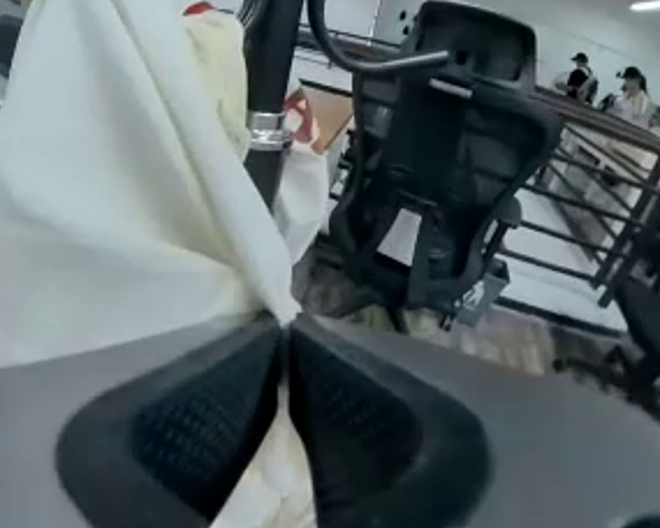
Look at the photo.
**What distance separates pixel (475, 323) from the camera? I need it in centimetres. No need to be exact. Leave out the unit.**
159

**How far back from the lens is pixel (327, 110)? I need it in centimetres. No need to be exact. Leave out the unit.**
113

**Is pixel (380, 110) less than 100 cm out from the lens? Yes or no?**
Yes

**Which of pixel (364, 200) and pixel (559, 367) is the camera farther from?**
pixel (559, 367)

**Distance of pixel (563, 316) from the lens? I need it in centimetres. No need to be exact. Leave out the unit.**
169

